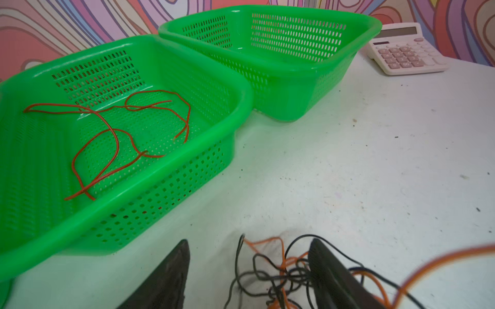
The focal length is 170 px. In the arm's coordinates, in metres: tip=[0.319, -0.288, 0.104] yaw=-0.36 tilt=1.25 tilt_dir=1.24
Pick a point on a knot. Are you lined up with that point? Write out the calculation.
Knot: at (278, 269)
Spot straight below the gripper: (255, 285)
Error right in the image ≈ 0.023 m
Error up in the image ≈ 0.011 m
Image right, in the arm's axes = (cos(yaw), sin(yaw)) = (cos(-0.36), sin(-0.36)) = (0.936, -0.352)
Image up, in the arm's axes = (-sin(yaw), cos(yaw)) = (0.352, 0.936)
Move = error right * image right + error up * image up = 0.023 * (0.936, -0.352) + 0.011 * (0.352, 0.936) = (0.025, 0.002) m
Goal = tip + move = (0.319, -0.288) + (0.025, 0.002) = (0.344, -0.286) m
Distance to move = sqrt(0.025^2 + 0.002^2) = 0.025 m
Lined up (within 0.02 m)? 0.025 >= 0.02, so no
